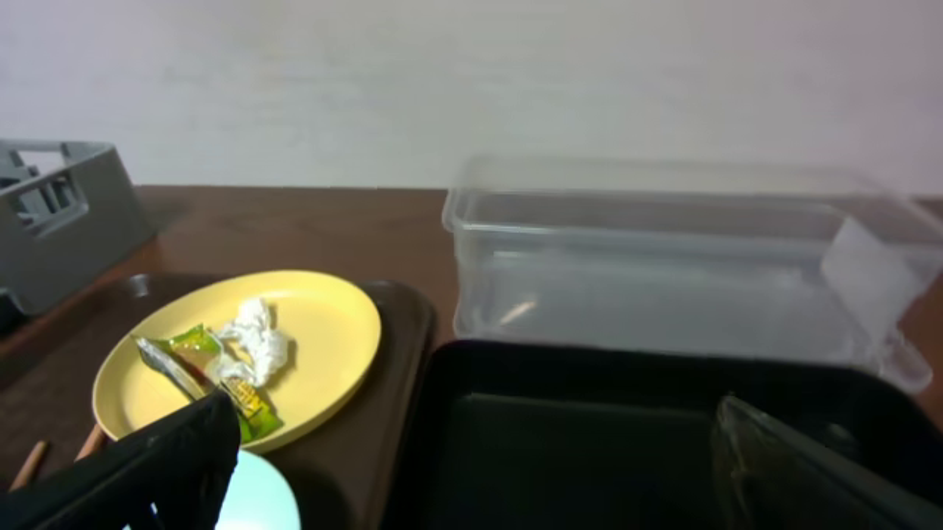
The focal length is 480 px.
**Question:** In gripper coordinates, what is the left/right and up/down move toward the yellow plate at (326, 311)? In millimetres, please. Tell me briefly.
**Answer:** You'd move 115 millimetres left and 124 millimetres down.

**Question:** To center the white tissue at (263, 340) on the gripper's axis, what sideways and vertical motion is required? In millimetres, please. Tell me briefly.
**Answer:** You'd move 143 millimetres left and 116 millimetres down.

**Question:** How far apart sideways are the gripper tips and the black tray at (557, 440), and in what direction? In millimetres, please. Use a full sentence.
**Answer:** Measured left/right from the fingertips, the black tray at (557, 440) sits 54 millimetres right.

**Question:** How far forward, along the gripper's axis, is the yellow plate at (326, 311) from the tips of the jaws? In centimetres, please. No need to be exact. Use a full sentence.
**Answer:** Only counting the approach direction, the yellow plate at (326, 311) is forward of the fingertip plane by 26 centimetres.

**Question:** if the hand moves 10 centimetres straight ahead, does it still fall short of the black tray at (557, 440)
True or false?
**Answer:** True.

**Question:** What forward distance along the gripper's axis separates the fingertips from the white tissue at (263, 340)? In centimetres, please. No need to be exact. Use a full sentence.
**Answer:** The forward offset of the white tissue at (263, 340) from the gripper's fingertips along the gripper's axis is 21 centimetres.

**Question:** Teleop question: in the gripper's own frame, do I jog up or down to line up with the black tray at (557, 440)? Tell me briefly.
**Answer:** Move the gripper down.

